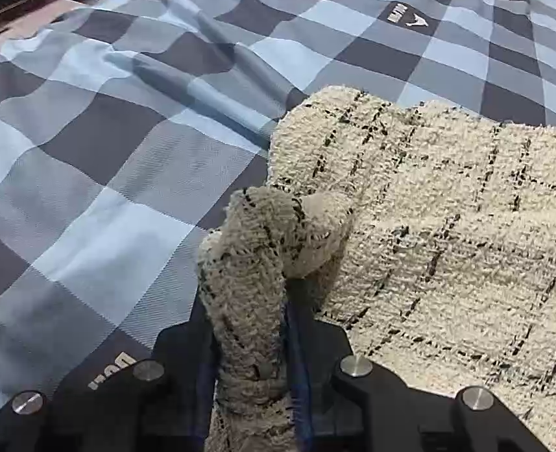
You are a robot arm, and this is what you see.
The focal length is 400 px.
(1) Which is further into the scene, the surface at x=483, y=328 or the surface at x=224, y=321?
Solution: The surface at x=483, y=328.
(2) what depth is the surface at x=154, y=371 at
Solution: ~79 mm.
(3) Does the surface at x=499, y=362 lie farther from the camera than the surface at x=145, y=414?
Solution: Yes.
